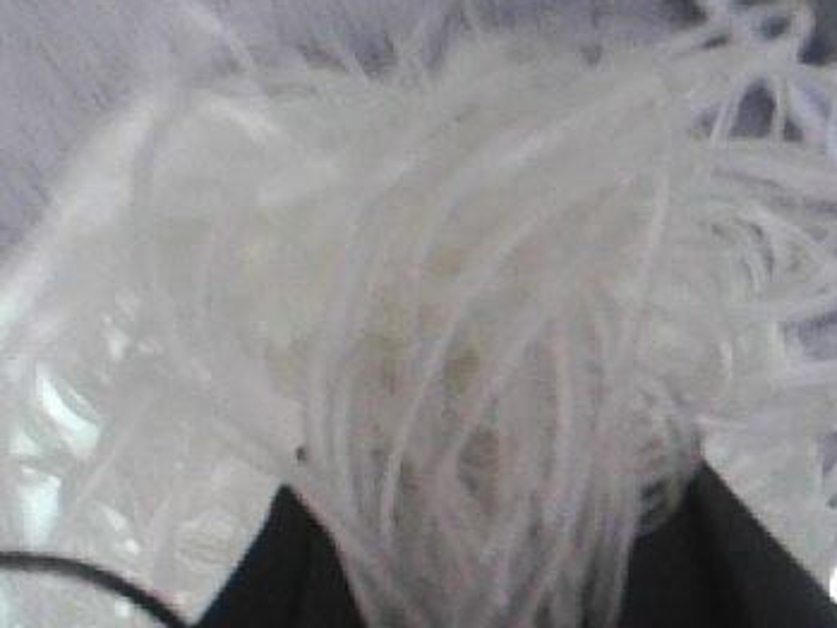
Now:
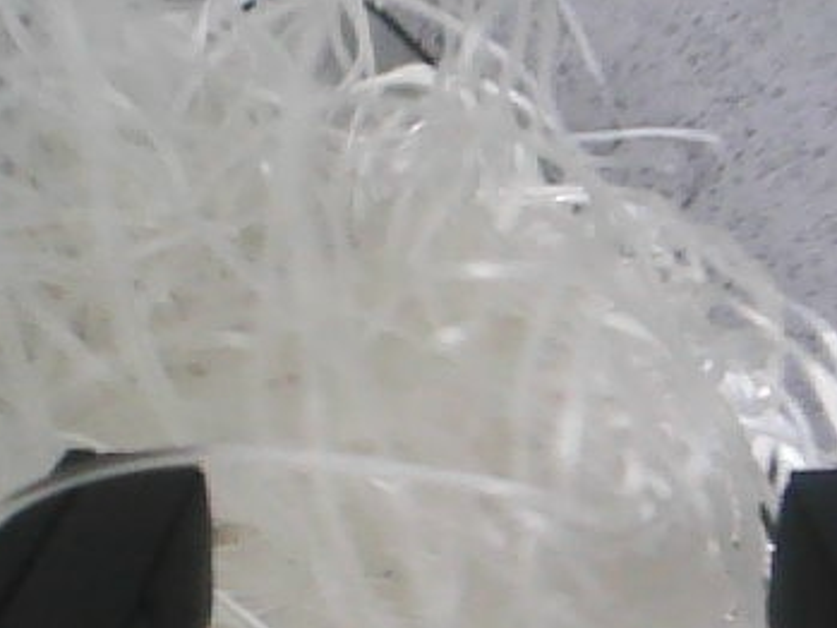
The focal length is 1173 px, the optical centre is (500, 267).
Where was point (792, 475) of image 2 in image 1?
on the gripper
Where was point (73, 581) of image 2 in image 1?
on the gripper
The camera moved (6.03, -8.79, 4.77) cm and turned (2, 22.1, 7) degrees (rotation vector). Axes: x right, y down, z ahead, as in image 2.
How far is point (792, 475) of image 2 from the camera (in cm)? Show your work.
Same point in image 1: it moves with the camera, so can't triangulate
Depth by eye ≈ 10.7 cm
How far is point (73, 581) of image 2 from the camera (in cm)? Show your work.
Same point in image 1: it moves with the camera, so can't triangulate
Depth by eye ≈ 8.8 cm
